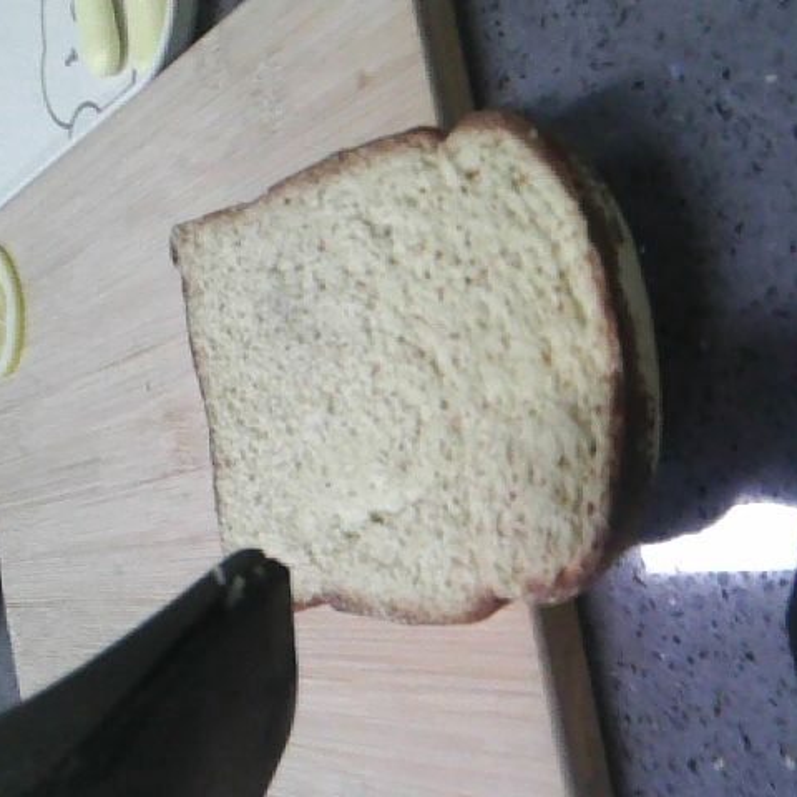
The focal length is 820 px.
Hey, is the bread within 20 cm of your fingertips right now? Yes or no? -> yes
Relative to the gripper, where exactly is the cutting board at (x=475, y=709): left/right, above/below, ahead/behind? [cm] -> left 1.5 cm, then down 7.9 cm, then forward 6.6 cm
